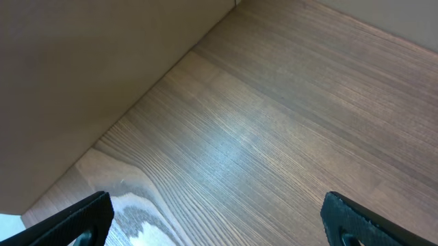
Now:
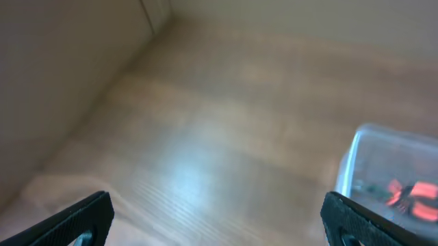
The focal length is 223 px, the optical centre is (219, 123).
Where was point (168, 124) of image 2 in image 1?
[228, 134]
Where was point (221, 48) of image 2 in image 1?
[312, 46]
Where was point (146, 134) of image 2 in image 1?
[202, 138]
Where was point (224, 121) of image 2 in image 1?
[295, 151]
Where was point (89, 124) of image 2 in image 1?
[146, 108]
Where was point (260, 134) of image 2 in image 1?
[336, 181]
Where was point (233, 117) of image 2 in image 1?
[306, 149]
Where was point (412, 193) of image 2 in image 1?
out of view
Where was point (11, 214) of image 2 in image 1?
[67, 184]
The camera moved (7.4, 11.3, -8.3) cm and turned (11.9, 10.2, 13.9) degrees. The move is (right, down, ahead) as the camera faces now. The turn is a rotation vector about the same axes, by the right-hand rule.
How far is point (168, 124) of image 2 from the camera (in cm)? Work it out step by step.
In image 1: (228, 134)
Lens distortion: small
Without the rotation = (228, 134) rotated by (-11.9, -10.2, -13.9) degrees = (196, 184)
Shift in y = 184 - 124 = 60 px
Pixels from centre = 184 - 123 = 61 px
Depth = (focal length * move down - pixels from centre * move ahead) / shift = (223 * 11.3 - 61 * (-8.3)) / 60 = (2519.9 - (-506.3)) / 60 = 3026.2 / 60 = 50.4 cm
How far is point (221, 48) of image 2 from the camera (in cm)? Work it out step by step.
In image 1: (312, 46)
Lens distortion: small
Without the rotation = (312, 46) rotated by (-11.9, -10.2, -13.9) degrees = (251, 84)
Shift in y = 84 - 48 = 36 px
Pixels from centre = 84 - 123 = -39 px
Depth = (focal length * move down - pixels from centre * move ahead) / shift = (223 * 11.3 - (-39) * (-8.3)) / 36 = (2519.9 - 323.7) / 36 = 2196.2 / 36 = 61.0 cm
